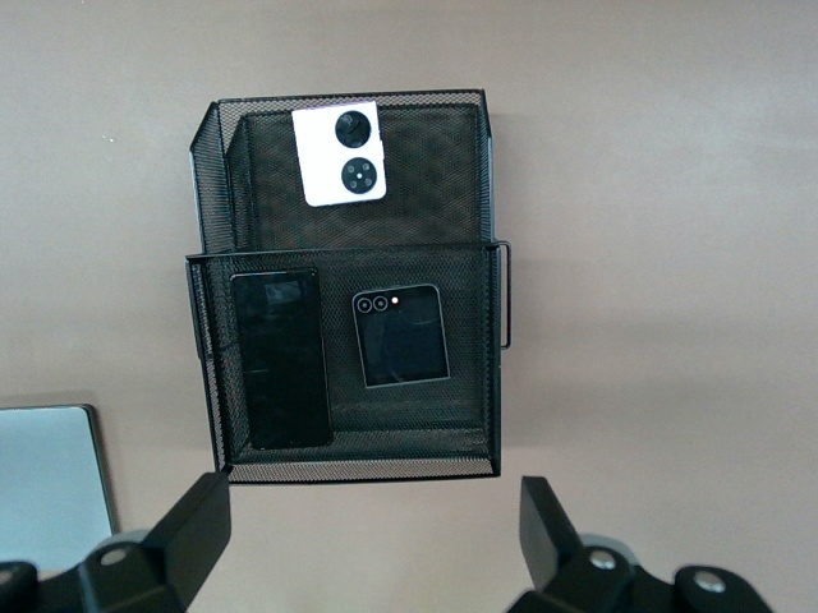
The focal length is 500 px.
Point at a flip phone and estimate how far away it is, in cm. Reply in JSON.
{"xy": [403, 335], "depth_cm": 40.6}
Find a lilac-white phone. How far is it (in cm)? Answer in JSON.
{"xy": [340, 153], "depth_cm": 43.5}
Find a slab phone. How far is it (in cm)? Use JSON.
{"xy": [280, 358], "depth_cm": 42.1}
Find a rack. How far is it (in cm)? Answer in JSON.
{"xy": [441, 192], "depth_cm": 52.3}
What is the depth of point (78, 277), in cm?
54.8
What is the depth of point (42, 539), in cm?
60.8
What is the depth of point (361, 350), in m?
0.41
